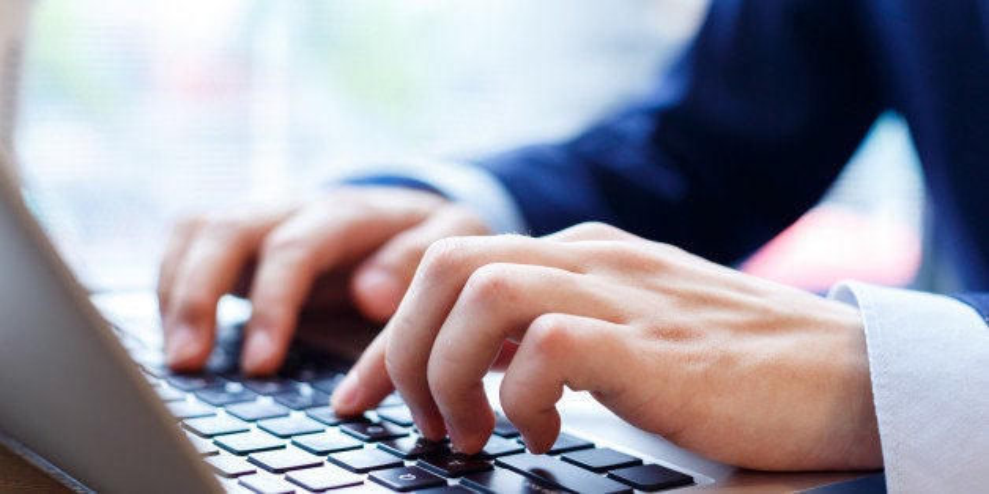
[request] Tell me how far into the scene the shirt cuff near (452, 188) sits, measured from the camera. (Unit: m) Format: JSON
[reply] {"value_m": 0.751}
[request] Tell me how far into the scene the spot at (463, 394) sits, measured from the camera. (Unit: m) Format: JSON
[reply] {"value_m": 0.492}
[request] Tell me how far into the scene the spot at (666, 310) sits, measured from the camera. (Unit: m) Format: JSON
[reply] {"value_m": 0.510}
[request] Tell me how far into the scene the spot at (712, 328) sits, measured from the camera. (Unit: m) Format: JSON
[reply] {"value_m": 0.511}
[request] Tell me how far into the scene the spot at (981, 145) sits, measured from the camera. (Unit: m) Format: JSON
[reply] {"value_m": 0.743}
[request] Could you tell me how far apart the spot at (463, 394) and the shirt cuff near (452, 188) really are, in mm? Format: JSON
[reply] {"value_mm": 266}
